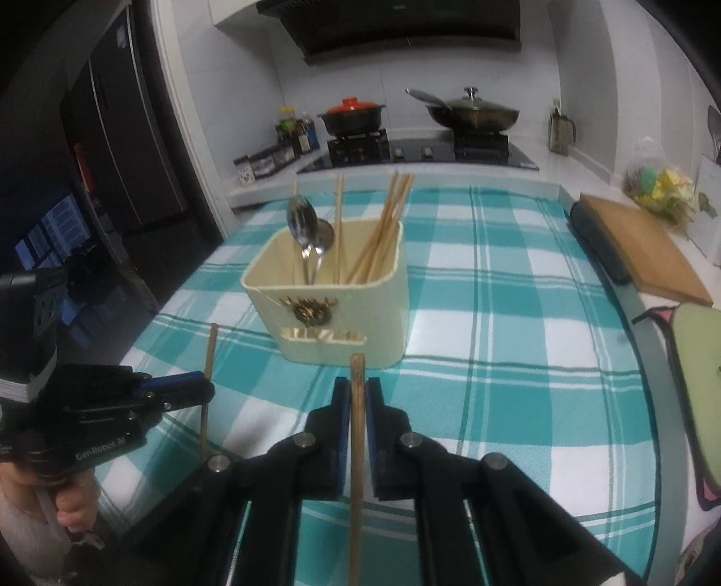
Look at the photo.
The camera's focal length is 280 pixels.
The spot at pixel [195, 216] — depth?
Around 855 mm.

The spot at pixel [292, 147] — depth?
Around 1011 mm.

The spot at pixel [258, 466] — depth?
Around 69 mm.

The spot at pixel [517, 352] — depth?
Around 288 mm.

